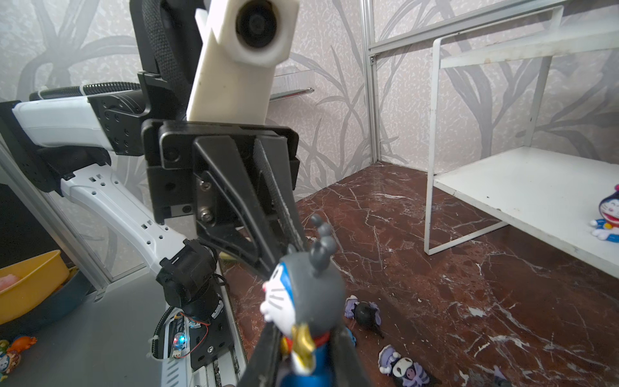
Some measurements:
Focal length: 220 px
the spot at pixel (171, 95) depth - 21 cm.
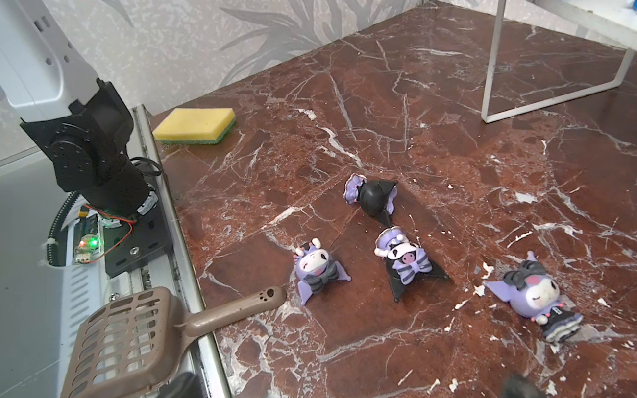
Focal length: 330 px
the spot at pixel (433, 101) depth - 50 cm.
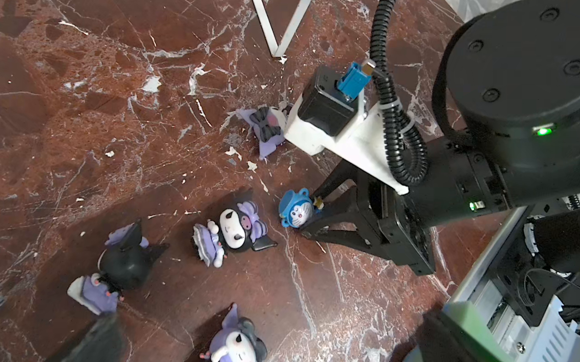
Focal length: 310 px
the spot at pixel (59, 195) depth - 23 cm.
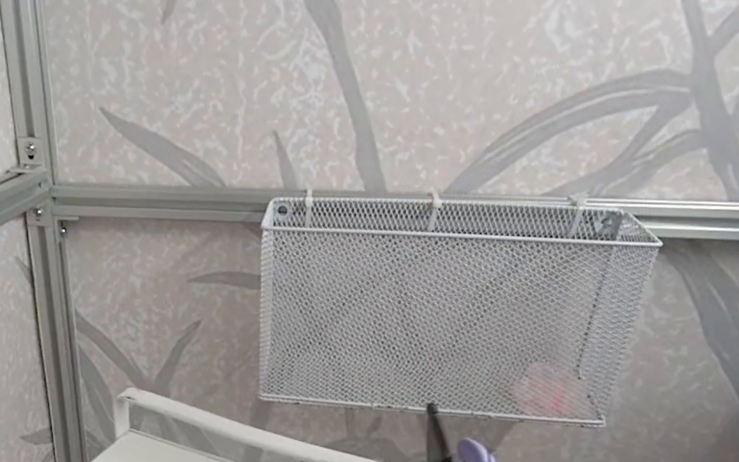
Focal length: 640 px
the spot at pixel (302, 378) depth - 69 cm.
